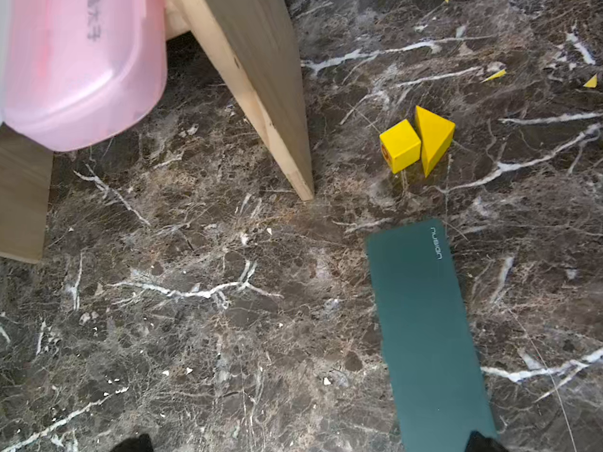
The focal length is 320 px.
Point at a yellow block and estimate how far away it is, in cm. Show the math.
Position in the image: (400, 140)
Endpoints: (390, 128), (411, 164)
Apparent span = √((411 - 390)² + (164 - 128)²) = 42 px
Physical span ≈ 3.8 cm
Distance = focal length · physical span / apparent span = 320 · 3.8 / 42 = 29.0 cm
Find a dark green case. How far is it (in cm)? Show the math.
Position in the image: (429, 351)
Endpoints: (388, 367), (474, 348)
Apparent span = √((474 - 388)² + (367 - 348)²) = 88 px
Physical span ≈ 6.8 cm
Distance = focal length · physical span / apparent span = 320 · 6.8 / 88 = 24.7 cm
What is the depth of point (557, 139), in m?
0.294
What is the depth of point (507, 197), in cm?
29.5
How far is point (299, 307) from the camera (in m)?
0.325
